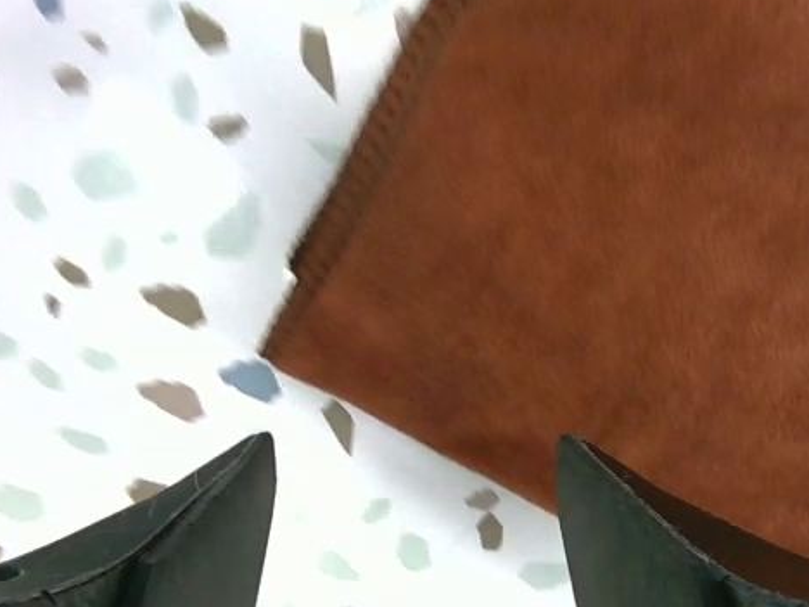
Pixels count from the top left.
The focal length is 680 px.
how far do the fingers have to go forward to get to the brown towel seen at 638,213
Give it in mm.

About 70 mm, forward only.

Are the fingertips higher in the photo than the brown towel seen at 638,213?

No.

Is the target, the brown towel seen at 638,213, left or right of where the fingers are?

Hmm, right.

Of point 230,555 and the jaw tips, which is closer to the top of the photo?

The jaw tips are closer to the top edge than point 230,555.

